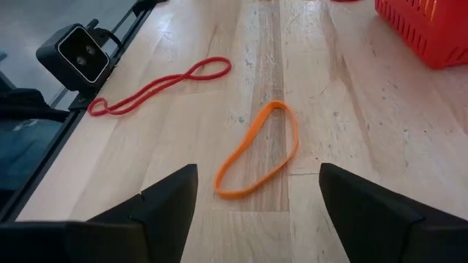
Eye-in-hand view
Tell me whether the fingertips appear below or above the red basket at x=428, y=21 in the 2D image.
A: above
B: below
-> B
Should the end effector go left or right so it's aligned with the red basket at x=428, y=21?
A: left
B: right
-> B
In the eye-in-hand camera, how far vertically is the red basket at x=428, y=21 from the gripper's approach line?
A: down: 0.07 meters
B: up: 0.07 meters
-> B
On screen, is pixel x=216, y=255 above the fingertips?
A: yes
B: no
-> B
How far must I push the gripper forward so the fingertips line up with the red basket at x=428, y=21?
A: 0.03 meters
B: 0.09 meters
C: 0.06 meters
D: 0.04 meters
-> C
